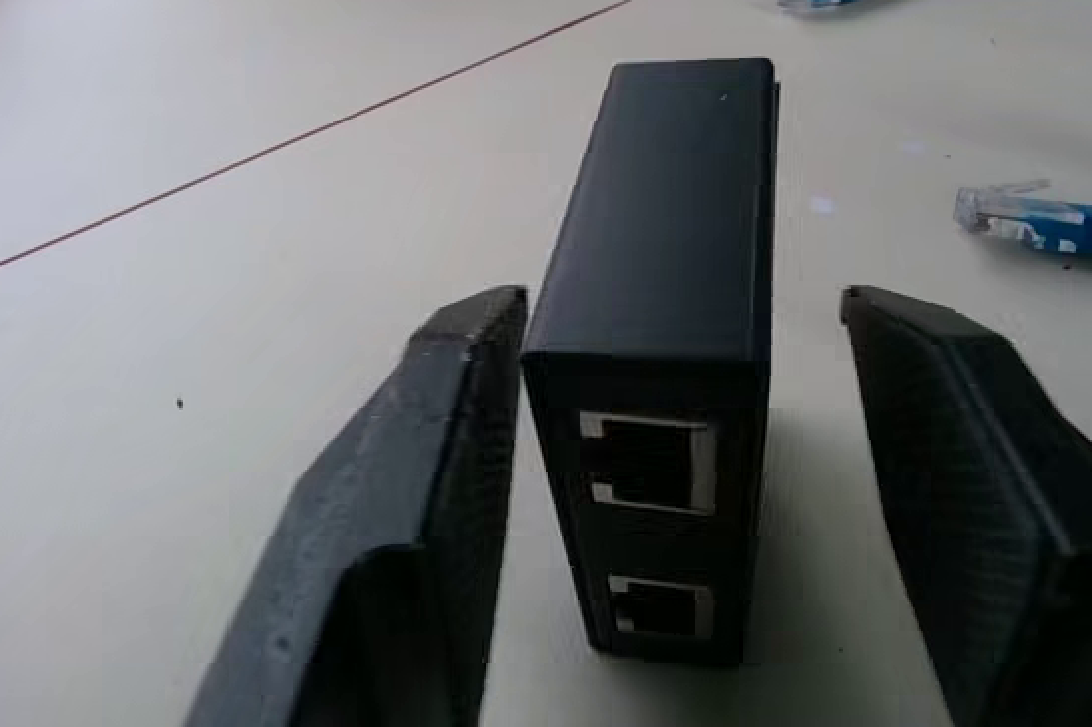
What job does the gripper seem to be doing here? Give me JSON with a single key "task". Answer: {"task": "apparently lining up to grasp the black box with network sockets, possibly so a cable can be plugged in"}
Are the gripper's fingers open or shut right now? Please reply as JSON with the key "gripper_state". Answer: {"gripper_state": "open"}
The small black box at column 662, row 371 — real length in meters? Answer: A ruler laid along the small black box at column 662, row 371 would read about 0.087m.
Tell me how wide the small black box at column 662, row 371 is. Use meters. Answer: The width across the small black box at column 662, row 371 works out to 0.024m.
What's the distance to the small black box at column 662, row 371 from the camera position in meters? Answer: The camera sees the small black box at column 662, row 371 at a depth of 0.075m.
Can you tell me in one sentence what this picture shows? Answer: A black box with two Ethernet-style sockets stands on a pale surface between two dark gripper fingers, with a blue cable ending in a clear plastic plug off to the right.
